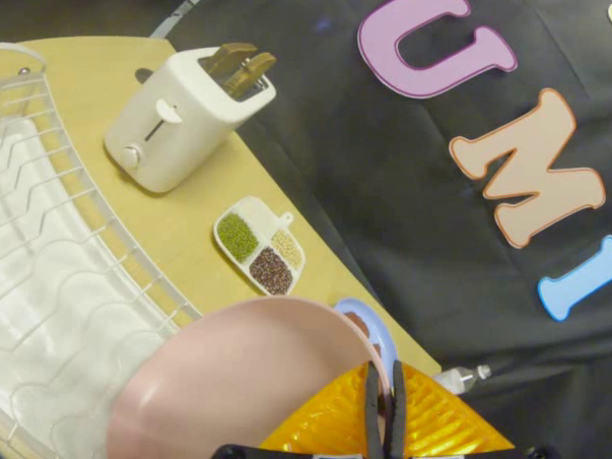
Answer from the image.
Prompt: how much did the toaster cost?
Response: can't tell from the photo

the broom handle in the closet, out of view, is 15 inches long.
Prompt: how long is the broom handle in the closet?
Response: the broom handle is 15 inches long.

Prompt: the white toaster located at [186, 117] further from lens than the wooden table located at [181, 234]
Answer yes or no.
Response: no

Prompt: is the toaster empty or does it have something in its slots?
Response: it has something in its slots

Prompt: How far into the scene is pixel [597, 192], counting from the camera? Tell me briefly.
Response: Approximately 55.4 cm.

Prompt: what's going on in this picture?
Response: a gripper with yellow-orange fingers is by a pink bowl-like item on a light tabletop, with a toaster, a divided dish of grains, a wire rack and big colorful letters on a black surface nearby.

